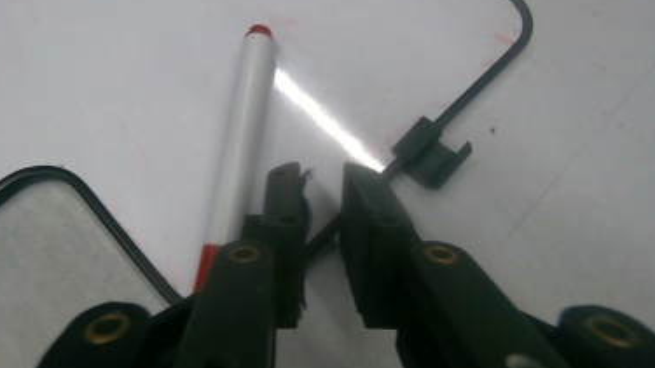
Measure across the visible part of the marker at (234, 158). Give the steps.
Actual size ≈ 1.1 cm
Edge pixels: (222, 156), (254, 162)
Size in the image = √((254 − 222)² + (162 − 156)²) = 33 px
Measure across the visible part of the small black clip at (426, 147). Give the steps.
Actual size ≈ 1.8 cm
Edge pixels: (409, 132), (453, 172)
Size in the image = √((453 − 409)² + (172 − 132)²) = 59 px
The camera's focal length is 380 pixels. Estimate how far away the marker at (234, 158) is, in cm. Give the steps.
Distance = focal length × actual size / size in the image = 380 × 1.1 / 33 = 12.7 cm
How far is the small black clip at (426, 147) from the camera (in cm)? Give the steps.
Distance = focal length × actual size / size in the image = 380 × 1.8 / 59 = 11.6 cm
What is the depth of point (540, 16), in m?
0.14
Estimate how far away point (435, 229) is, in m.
0.12
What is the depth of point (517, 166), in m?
0.12
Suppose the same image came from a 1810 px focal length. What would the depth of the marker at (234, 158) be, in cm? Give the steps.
Distance = focal length × actual size / size in the image = 1810 × 1.1 / 33 = 60.3 cm
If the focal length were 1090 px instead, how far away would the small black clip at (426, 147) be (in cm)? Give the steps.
Distance = focal length × actual size / size in the image = 1090 × 1.8 / 59 = 33.3 cm
